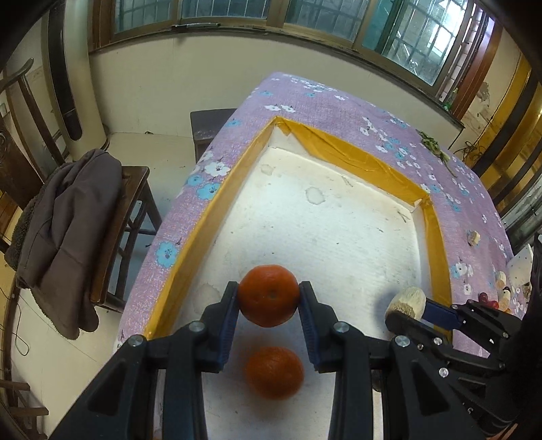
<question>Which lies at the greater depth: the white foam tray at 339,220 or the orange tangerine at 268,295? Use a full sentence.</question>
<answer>Comparing the orange tangerine at 268,295 and the white foam tray at 339,220, the more distant object is the white foam tray.</answer>
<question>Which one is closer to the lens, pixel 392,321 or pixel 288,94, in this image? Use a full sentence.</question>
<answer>Weighing pixel 392,321 against pixel 288,94 for camera distance, the nearer is pixel 392,321.</answer>
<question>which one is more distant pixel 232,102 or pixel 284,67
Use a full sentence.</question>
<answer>Of the pair pixel 232,102 and pixel 284,67, the one farther out is pixel 232,102.</answer>
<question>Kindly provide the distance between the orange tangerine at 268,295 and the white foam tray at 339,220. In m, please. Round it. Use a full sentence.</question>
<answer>The actual distance between the orange tangerine at 268,295 and the white foam tray at 339,220 is close to 0.13 m.</answer>
